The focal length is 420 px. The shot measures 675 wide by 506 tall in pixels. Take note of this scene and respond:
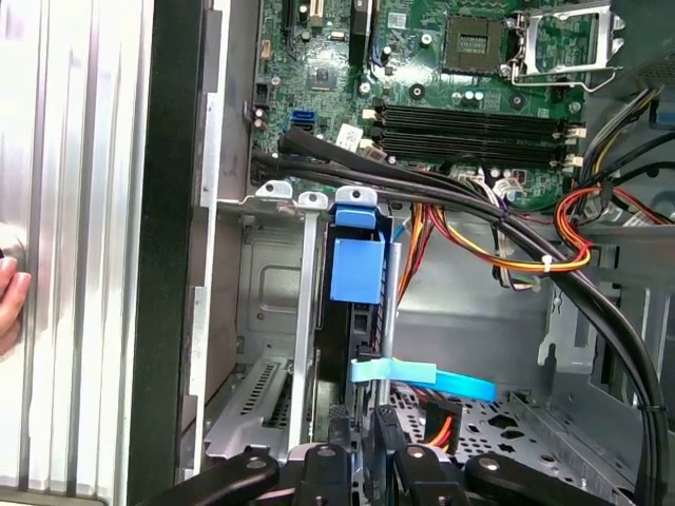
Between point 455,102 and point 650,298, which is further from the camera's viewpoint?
point 455,102

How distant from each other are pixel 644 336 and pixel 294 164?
22.3 cm

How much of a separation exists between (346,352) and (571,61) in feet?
0.921

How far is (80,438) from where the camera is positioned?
34.1 centimetres

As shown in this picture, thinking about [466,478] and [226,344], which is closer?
[466,478]

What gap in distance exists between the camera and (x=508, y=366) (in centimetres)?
33.7

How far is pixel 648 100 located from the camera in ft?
0.966

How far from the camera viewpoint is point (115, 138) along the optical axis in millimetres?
328

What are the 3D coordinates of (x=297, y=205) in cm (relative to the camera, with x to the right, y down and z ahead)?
(-1.7, -2.2, 17.6)

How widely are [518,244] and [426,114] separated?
0.387ft

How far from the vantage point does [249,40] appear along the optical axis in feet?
0.960

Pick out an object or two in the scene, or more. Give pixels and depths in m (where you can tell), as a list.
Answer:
- disk (358,269): 0.175 m
- flat blue cable (422,373)

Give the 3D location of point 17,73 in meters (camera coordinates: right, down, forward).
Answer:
(-0.253, -0.146, 0.326)

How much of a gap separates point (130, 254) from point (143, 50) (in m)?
0.161

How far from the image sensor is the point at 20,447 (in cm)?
34.1

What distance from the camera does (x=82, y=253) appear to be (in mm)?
333

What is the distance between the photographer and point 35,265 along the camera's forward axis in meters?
0.333

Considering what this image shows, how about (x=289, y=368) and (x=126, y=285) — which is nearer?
(x=289, y=368)
